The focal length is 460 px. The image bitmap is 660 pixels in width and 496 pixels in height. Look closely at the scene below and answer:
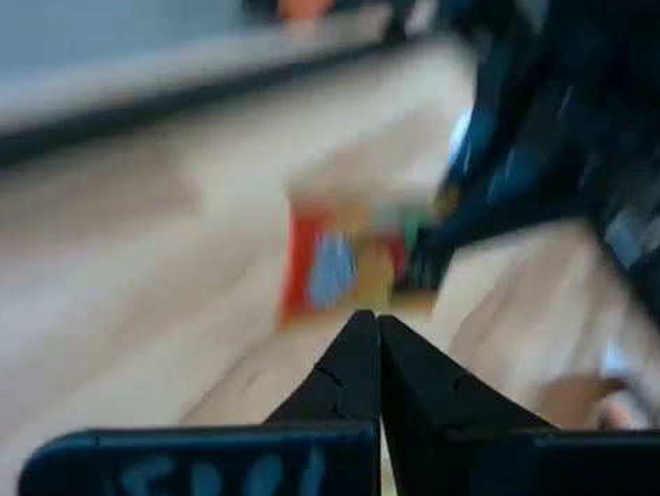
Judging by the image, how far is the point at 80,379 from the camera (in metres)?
0.203

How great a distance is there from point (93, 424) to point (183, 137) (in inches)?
6.68

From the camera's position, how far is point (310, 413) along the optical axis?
2.42 inches

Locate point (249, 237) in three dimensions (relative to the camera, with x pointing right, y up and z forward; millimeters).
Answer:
(-49, 6, 280)

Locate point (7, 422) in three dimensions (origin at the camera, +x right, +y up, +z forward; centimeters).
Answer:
(-13.0, -7.0, 18.4)

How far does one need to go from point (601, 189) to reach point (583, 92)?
0.032 m

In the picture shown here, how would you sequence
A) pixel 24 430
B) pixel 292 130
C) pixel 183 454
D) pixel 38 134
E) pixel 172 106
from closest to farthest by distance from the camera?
pixel 183 454 → pixel 24 430 → pixel 38 134 → pixel 172 106 → pixel 292 130

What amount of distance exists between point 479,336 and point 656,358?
11.69 inches

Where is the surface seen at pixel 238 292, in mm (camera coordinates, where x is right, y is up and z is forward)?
(-52, -25, 261)

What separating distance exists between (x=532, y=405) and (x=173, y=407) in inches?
10.95

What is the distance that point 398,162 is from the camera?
39.1 cm

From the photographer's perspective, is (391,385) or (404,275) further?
(404,275)

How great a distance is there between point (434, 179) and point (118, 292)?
0.282 m

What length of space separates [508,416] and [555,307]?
16.45 inches

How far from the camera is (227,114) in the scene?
310 millimetres

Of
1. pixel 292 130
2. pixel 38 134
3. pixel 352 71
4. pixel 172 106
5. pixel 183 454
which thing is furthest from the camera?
pixel 352 71

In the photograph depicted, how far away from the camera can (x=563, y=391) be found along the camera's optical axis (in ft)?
1.262

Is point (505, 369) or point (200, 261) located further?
point (505, 369)

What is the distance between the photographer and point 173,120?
285mm

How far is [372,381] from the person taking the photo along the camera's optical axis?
7.2cm

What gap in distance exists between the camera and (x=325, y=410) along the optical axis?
6.2 cm

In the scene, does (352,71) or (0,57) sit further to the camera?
(352,71)

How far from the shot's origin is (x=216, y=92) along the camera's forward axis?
30.3 centimetres
